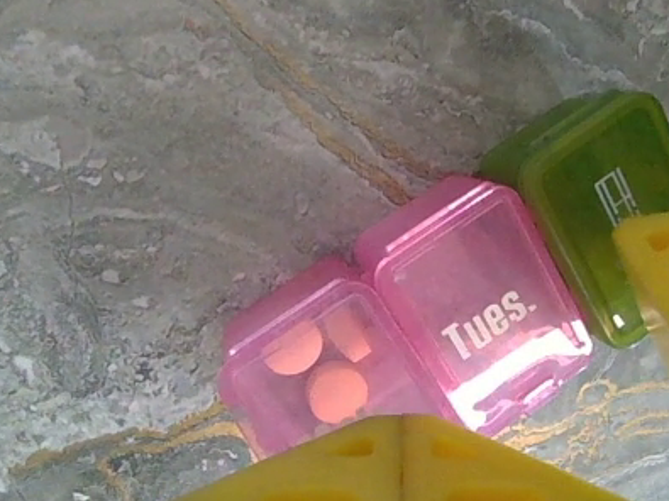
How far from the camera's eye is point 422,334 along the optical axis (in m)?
0.11

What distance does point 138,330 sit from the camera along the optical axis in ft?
0.41

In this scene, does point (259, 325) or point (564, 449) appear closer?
point (259, 325)

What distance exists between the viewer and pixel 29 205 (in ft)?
0.38

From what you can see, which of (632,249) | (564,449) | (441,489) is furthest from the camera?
(564,449)

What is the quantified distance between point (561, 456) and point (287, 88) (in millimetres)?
100

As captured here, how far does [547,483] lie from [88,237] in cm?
8.5

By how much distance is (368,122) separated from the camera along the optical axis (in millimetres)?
122

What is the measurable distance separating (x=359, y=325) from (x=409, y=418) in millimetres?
25

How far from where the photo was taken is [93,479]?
5.07 inches

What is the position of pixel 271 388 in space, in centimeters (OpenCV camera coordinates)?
(-1.0, 2.2, 10.9)

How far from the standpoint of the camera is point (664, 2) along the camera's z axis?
12.7 centimetres

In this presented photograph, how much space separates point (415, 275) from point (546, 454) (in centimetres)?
6.6

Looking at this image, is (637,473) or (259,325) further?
(637,473)

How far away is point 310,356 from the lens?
0.11 meters

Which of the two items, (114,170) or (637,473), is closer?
(114,170)

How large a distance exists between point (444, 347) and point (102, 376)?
6.1cm

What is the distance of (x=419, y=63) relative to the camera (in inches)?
4.78

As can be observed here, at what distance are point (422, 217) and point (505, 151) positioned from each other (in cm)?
2.1

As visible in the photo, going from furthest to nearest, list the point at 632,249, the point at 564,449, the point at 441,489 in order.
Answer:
the point at 564,449 > the point at 632,249 > the point at 441,489

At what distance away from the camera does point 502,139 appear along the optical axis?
0.13 metres

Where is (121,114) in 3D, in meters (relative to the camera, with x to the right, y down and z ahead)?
(-0.036, -0.023, 0.114)

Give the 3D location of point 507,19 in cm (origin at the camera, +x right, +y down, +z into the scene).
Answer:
(3.3, -4.4, 12.2)
